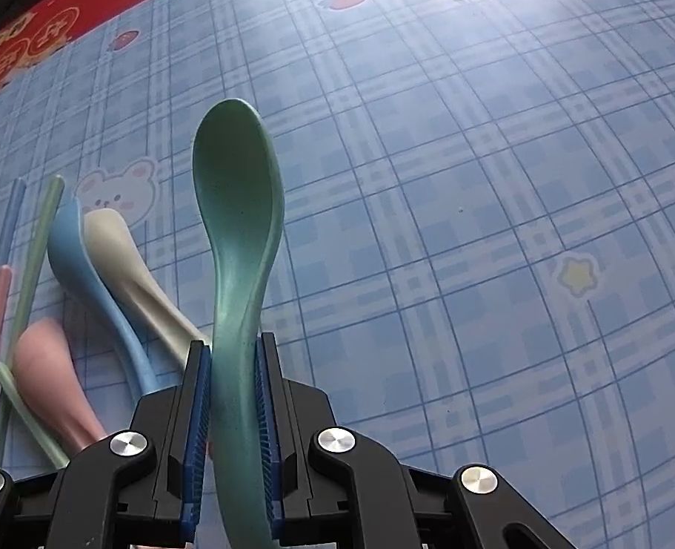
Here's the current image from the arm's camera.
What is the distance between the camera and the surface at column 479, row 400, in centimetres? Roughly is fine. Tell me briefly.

It's roughly 14 cm from the lens.

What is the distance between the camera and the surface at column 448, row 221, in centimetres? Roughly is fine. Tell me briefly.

It's roughly 17 cm from the lens.

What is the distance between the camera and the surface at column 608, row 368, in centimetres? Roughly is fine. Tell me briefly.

It's roughly 13 cm from the lens.

